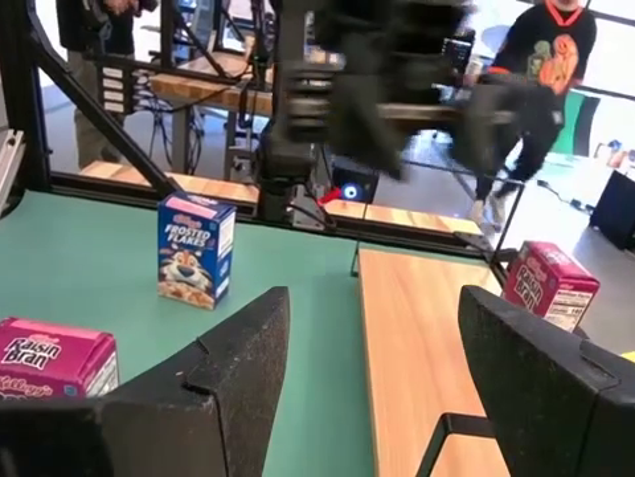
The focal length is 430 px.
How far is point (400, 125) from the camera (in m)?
0.29
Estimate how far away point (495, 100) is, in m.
0.30
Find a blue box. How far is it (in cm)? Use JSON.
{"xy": [195, 219], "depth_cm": 45.7}
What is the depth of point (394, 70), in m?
0.30
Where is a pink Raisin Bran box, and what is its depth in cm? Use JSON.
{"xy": [36, 359], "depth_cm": 25.8}
